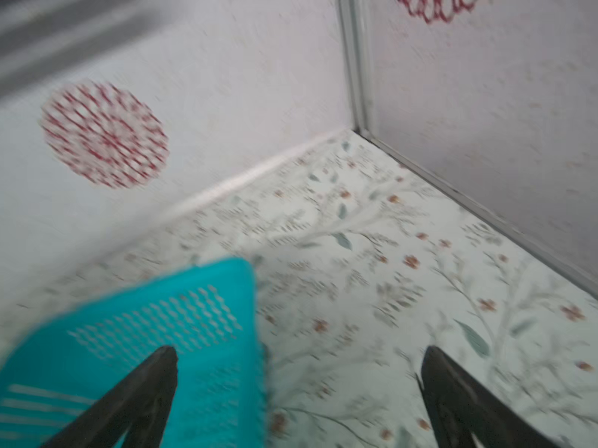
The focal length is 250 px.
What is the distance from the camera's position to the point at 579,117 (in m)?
0.225

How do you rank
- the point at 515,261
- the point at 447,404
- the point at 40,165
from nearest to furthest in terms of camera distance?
the point at 447,404 < the point at 515,261 < the point at 40,165

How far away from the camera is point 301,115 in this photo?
1.720ft

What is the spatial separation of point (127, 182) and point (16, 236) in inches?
8.36

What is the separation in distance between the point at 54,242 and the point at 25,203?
0.281 ft

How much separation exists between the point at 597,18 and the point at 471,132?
0.151 metres

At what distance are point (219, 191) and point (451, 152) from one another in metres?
0.440

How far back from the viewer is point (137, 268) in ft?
1.465

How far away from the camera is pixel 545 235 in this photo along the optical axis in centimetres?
30.3

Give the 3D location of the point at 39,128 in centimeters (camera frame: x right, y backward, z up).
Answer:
(-40.7, -39.1, 14.1)

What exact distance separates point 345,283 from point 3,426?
353 mm

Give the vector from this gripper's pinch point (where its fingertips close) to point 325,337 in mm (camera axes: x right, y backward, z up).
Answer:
(29, -176, -65)

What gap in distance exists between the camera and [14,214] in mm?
442

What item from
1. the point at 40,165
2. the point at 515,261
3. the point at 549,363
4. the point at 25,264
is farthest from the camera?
the point at 25,264

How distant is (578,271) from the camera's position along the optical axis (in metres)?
0.283

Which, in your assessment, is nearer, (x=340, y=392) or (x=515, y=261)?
(x=340, y=392)

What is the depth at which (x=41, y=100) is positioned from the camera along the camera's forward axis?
0.374 metres

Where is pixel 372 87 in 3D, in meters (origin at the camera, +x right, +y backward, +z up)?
(0.146, -0.495, 0.257)

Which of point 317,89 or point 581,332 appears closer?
point 581,332

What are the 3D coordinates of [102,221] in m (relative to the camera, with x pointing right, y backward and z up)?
(-0.391, -0.503, 0.005)

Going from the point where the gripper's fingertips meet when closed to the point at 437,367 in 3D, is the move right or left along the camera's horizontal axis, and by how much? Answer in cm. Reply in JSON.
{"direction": "right", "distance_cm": 4.7}

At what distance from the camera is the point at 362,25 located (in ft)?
1.403

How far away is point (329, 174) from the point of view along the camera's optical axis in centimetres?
45.2

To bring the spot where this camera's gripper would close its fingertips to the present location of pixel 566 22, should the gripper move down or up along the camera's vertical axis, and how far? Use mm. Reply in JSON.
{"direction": "up", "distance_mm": 208}

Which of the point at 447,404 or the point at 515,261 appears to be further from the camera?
the point at 515,261

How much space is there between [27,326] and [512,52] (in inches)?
30.67

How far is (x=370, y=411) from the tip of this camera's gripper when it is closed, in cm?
17.4
